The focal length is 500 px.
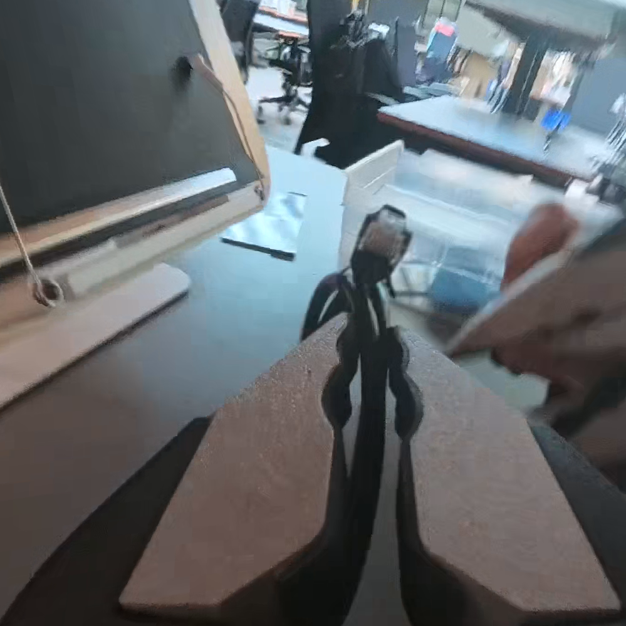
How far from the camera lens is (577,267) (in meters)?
0.178

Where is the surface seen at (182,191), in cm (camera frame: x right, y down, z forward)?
(-7.4, -6.9, 32.2)

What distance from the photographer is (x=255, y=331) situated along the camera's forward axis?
388 mm

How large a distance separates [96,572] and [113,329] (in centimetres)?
30.3

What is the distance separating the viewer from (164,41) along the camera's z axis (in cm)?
34.1

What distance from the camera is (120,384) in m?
0.313

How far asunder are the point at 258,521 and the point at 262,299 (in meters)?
0.362

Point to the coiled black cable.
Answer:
[363, 291]

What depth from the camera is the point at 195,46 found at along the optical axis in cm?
37.3

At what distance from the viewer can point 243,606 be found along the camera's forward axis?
62 millimetres

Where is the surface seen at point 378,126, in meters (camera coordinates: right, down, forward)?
(0.276, -0.712, 2.057)

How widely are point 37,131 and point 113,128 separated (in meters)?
0.048

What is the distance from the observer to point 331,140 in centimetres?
217.9

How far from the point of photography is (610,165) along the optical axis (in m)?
2.292
